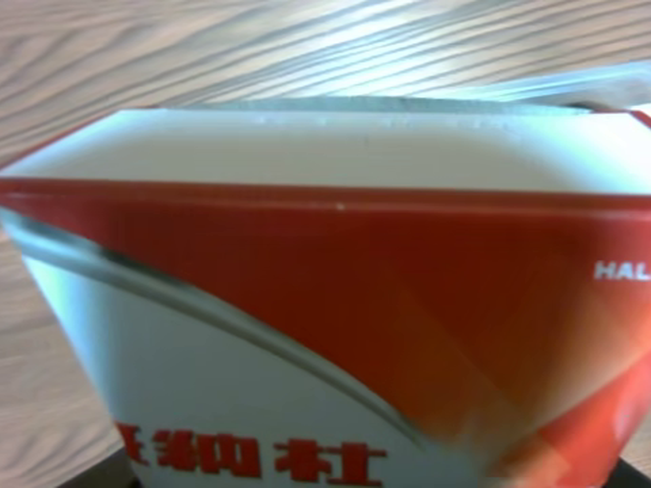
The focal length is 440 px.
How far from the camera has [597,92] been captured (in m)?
0.323

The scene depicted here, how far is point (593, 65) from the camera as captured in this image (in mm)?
319

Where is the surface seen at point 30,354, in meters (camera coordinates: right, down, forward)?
(-0.220, 0.083, 0.352)

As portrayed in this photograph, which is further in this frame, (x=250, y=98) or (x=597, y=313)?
(x=250, y=98)

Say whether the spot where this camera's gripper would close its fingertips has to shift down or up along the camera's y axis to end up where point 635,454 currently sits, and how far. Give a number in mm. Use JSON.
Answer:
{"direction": "down", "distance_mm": 159}

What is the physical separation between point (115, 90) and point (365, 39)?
180 millimetres

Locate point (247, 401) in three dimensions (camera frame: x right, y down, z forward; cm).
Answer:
(-0.9, 1.9, 5.5)

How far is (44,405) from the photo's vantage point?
358 millimetres

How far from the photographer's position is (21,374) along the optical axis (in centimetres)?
35.4

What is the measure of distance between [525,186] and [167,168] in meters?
0.038

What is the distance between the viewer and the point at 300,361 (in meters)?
0.051

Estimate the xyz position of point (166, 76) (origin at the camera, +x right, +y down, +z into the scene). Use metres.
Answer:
(-0.111, -0.118, 0.322)

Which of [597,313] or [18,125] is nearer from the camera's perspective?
[597,313]

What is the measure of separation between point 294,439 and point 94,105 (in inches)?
13.17

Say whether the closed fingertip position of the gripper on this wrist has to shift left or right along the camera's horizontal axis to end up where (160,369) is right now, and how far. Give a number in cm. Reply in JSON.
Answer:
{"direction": "left", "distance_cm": 2.8}

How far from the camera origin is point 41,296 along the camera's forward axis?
345mm

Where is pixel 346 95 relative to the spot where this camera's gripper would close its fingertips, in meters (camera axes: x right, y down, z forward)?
(0.007, -0.143, 0.230)

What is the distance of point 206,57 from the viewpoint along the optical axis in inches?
12.61

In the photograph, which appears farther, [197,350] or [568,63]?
[568,63]

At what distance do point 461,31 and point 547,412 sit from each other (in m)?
0.329

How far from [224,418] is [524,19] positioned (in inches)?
14.14

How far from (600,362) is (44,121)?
374 millimetres

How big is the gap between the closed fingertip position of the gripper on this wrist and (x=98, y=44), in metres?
0.327

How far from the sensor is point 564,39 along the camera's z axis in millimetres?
317

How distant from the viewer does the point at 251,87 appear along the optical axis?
1.062ft
